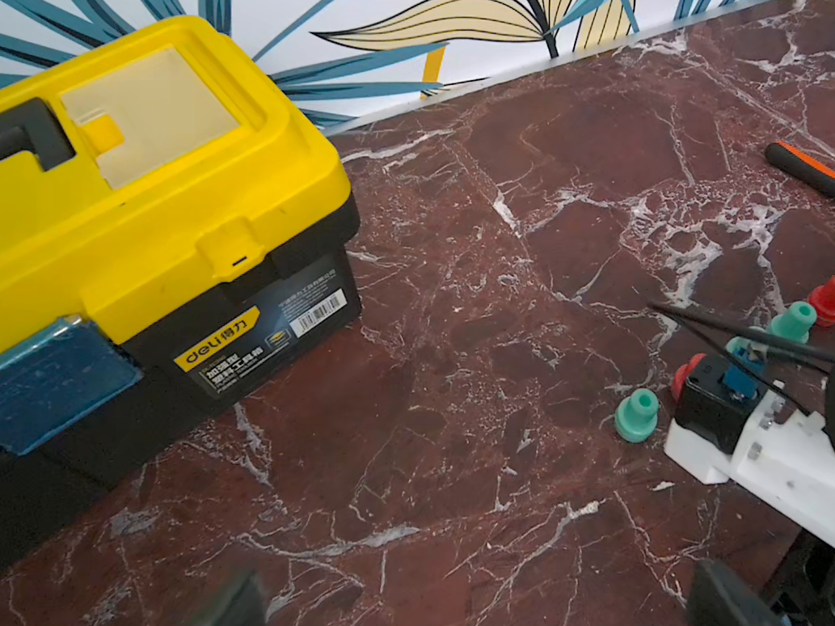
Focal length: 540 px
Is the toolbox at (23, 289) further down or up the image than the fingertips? The toolbox at (23, 289) is further up in the image.
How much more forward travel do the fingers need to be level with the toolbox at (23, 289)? About 6.0 in, forward only.
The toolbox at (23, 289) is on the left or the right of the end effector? Confirmed: left.
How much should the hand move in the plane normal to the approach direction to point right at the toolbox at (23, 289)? It's 8.0 in to the left and 1.0 in down in the gripper's frame.
